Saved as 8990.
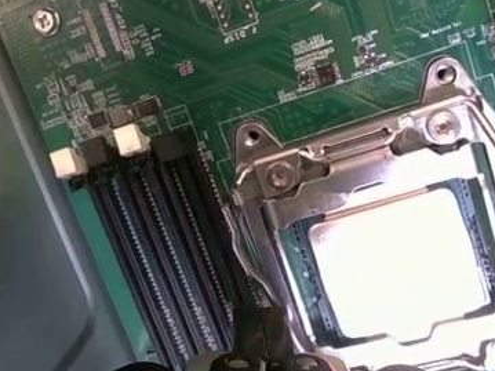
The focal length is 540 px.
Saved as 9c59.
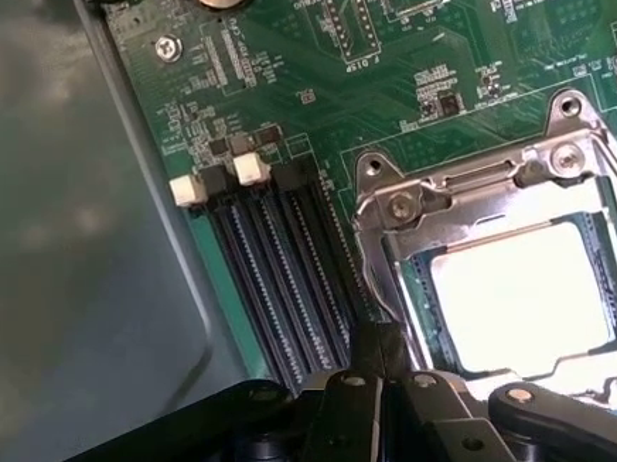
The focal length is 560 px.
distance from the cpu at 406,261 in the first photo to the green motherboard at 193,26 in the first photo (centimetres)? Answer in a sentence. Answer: I get 9.1cm.
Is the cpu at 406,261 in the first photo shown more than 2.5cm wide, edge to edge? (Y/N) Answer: Y
